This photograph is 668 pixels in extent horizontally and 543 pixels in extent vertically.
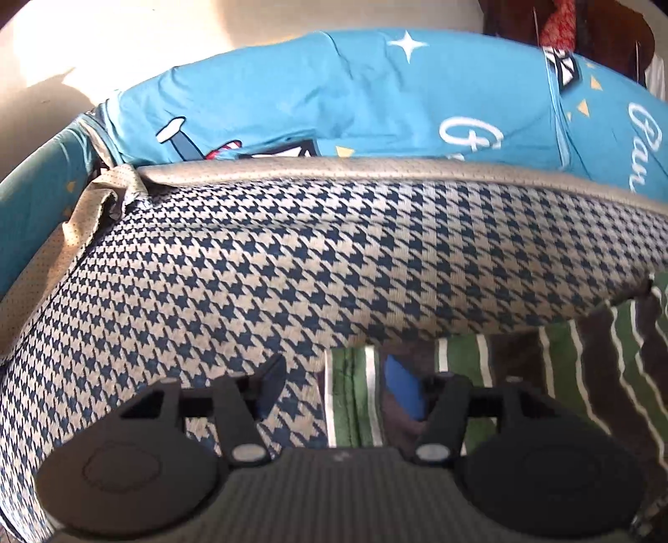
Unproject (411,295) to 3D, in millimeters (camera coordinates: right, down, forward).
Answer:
(55, 7, 237)

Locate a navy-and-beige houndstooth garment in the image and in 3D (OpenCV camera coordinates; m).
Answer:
(258,267), at (-0.073, -0.017, 0.271)

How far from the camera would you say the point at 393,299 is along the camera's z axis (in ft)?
0.78

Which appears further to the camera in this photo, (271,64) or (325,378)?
(271,64)

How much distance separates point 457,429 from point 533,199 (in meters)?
0.32

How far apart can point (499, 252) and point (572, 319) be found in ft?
0.30

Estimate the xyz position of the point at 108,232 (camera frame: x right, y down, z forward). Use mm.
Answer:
(-329, -77, 347)

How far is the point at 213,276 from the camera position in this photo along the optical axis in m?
0.27

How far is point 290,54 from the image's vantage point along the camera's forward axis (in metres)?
0.30

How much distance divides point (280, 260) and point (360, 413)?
15.4 cm

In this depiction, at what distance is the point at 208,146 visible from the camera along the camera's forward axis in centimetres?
38.2

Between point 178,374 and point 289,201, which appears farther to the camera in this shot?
point 289,201

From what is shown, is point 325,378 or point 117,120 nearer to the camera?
point 325,378

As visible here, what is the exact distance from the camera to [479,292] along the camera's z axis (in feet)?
0.76

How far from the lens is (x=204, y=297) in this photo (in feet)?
0.84

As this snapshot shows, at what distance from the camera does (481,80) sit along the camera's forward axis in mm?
279

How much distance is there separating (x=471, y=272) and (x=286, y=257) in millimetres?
160

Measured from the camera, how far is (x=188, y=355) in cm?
22.1
